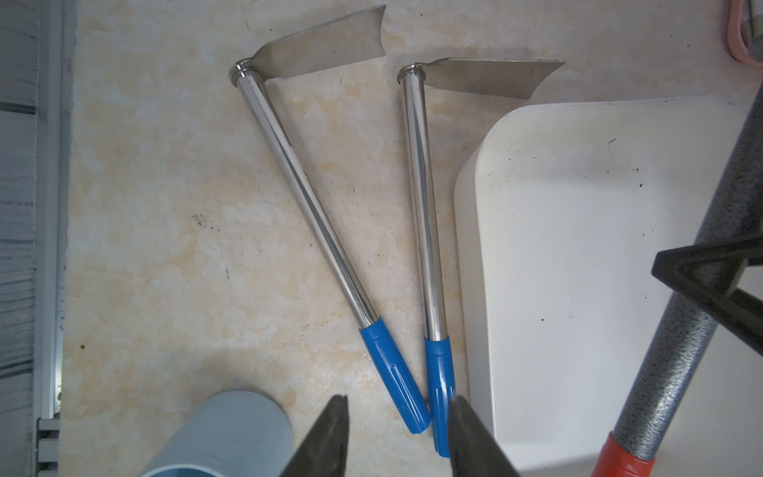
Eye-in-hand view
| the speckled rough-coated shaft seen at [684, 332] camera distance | 0.15 m |
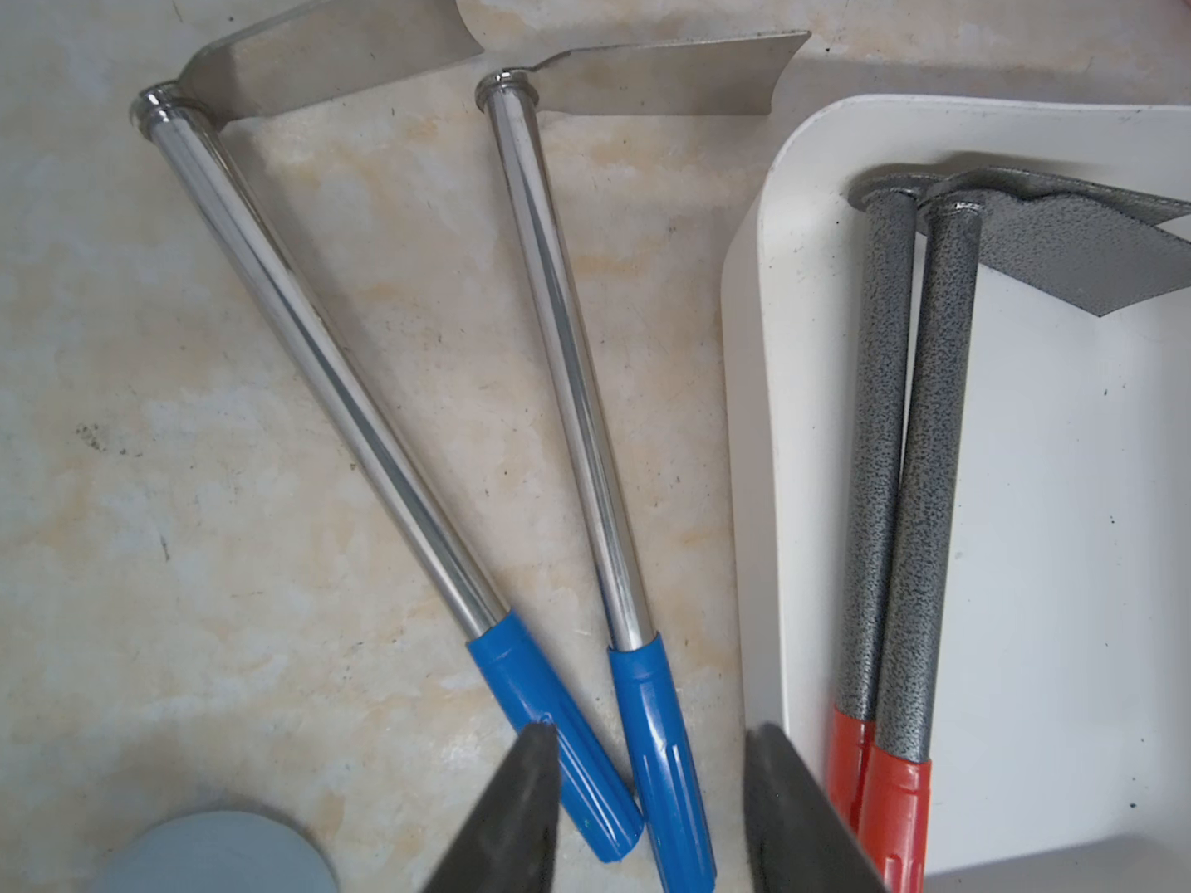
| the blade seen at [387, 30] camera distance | 0.23 m |
